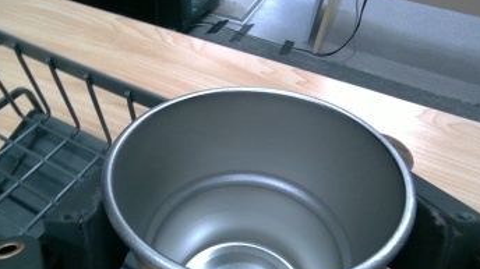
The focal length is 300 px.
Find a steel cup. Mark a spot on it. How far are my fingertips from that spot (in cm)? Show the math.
Where the fingertips would meet: pixel (246, 176), depth: about 11.2 cm
Steel cup: pixel (256, 206), depth: about 11.9 cm
Ahead = object depth - fingertip depth = 11.9 - 11.2 = 0.7 cm
Right of the fingertips: about 0.4 cm
Down from the fingertips: about 1.3 cm
Straight-line distance = sqrt(ahead^2 + right^2 + down^2) = sqrt(0.7^2 + 0.4^2 + 1.3^2) = 1.5 cm
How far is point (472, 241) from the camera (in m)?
0.062
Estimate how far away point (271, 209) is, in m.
0.118
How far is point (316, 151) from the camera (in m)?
0.097
